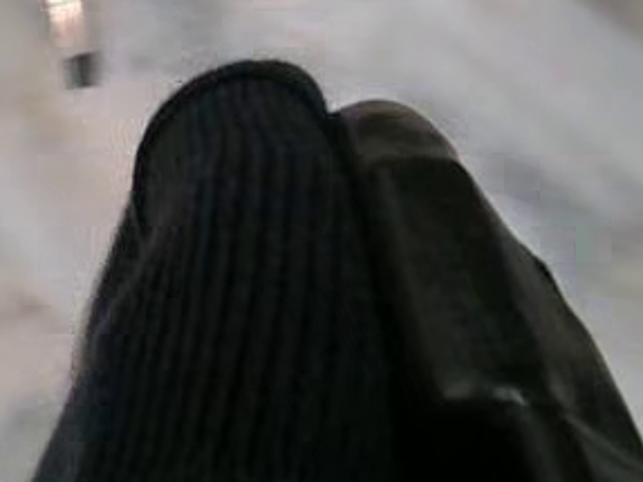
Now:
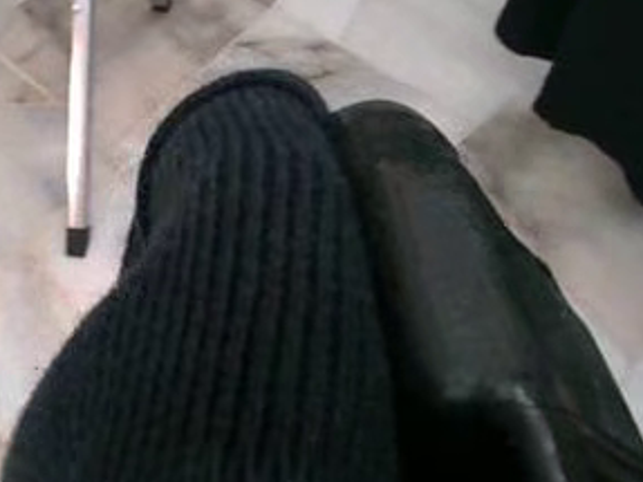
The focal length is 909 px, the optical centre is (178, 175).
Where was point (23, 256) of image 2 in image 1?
[24, 98]
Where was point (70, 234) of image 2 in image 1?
[71, 64]
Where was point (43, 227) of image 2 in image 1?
[41, 62]
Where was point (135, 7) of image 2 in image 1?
out of view
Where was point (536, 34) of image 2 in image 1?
out of view
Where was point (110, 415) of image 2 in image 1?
on the gripper
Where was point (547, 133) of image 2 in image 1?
out of view
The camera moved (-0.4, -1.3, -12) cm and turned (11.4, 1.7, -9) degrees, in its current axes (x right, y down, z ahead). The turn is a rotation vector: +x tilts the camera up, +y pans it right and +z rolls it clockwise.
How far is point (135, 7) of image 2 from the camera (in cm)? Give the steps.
Same point in image 1: out of view, so can't triangulate
Estimated depth ≈ 134.0 cm
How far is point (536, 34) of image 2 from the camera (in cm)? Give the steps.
Same point in image 1: out of view, so can't triangulate
Estimated depth ≈ 104.8 cm
